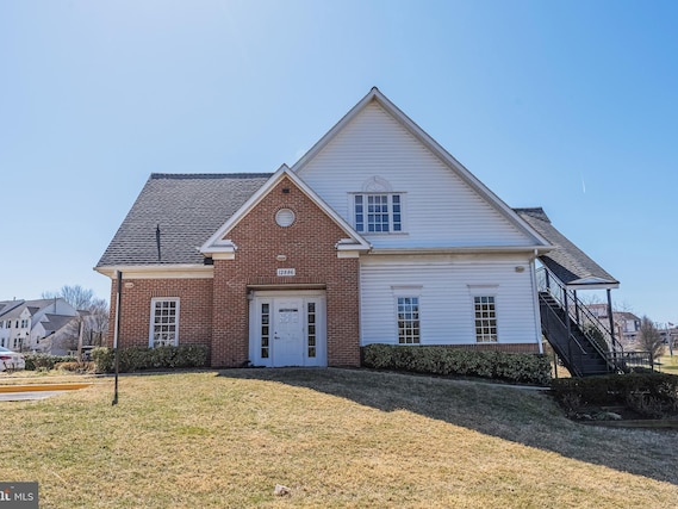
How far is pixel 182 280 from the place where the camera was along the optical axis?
1639 centimetres

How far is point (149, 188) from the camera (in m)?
20.5

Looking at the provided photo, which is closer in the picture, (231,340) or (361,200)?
(231,340)

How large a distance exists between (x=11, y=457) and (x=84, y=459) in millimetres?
925

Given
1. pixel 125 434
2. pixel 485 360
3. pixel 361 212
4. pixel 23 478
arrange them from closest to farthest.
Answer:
1. pixel 23 478
2. pixel 125 434
3. pixel 485 360
4. pixel 361 212

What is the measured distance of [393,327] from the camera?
16.4m

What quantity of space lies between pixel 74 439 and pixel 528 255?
14.6 metres

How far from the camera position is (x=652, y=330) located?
37.6 metres

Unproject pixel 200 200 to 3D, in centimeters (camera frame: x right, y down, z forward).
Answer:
(-568, -220, 1993)

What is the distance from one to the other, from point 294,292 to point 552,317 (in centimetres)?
957

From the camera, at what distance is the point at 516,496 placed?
5985 mm

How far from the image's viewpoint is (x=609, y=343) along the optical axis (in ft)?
61.0

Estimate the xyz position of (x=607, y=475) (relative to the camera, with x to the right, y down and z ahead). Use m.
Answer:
(3.93, 3.23, 7.15)

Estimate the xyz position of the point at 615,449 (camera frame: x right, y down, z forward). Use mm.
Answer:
(4957, 3504, 8738)

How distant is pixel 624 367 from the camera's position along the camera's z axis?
15762 mm

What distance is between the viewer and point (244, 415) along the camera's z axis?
860 centimetres

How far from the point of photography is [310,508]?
532cm

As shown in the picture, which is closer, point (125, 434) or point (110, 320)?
point (125, 434)

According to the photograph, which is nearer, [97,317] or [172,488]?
[172,488]

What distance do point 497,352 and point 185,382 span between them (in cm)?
925

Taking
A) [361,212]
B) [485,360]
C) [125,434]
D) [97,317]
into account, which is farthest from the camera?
[97,317]

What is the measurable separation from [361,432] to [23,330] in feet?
250

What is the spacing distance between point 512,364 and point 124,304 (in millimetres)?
12640
